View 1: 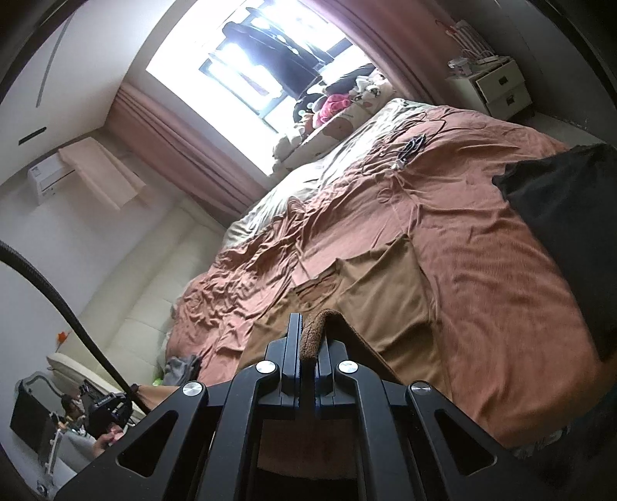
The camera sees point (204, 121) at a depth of 155.5 cm.
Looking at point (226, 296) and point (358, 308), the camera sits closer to point (358, 308).
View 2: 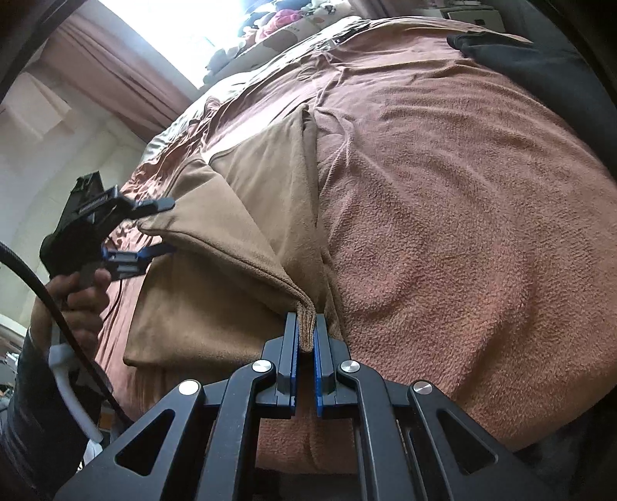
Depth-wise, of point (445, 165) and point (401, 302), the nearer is point (401, 302).
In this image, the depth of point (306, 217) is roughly 15.4 cm.
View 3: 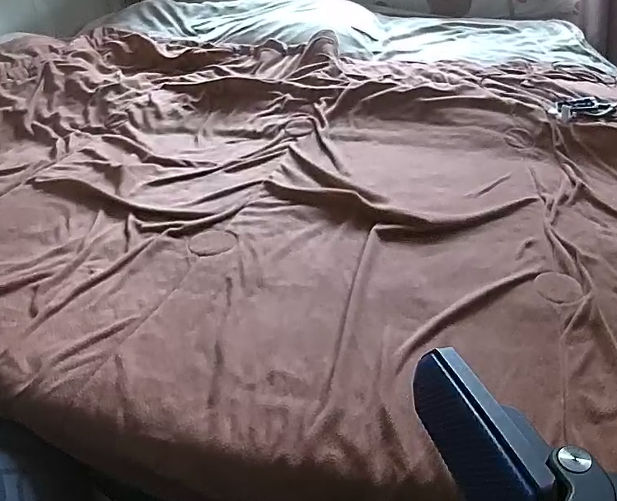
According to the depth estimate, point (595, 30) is 138.8 cm from the camera.
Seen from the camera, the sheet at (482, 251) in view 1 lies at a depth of 27.3 cm.
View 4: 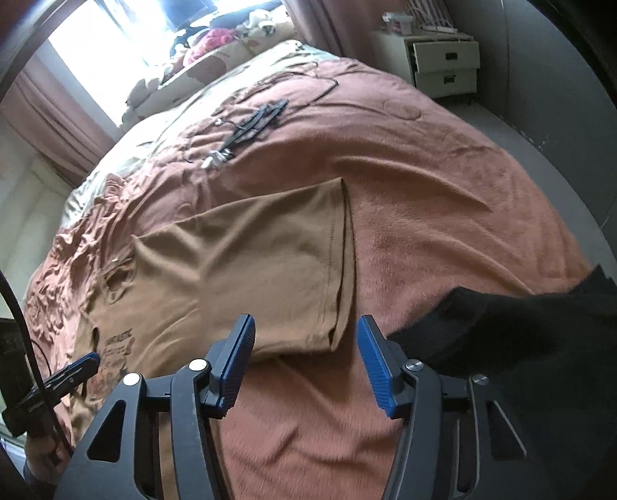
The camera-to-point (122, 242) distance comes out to 40.8 cm.
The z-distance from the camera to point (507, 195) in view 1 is 26.7 cm.
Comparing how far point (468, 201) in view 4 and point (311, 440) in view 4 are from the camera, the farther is point (468, 201) in view 4.
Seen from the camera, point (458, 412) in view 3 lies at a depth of 9.8 cm.
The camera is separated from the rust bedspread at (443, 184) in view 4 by 19.9 cm.
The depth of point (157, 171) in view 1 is 180.7 cm.
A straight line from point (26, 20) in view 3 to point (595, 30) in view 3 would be 189.4 cm long.
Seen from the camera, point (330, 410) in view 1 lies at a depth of 7.0 cm.
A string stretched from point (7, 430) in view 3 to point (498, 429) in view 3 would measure 28.9 cm.
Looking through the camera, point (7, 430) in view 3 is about 26.6 cm away.
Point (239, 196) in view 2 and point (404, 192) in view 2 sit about 15.4 cm from each other.
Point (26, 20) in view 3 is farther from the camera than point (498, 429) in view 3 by 139.0 cm.
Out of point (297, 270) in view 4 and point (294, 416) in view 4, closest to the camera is point (294, 416) in view 4.
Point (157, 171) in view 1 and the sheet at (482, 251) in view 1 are 235.6 cm apart.
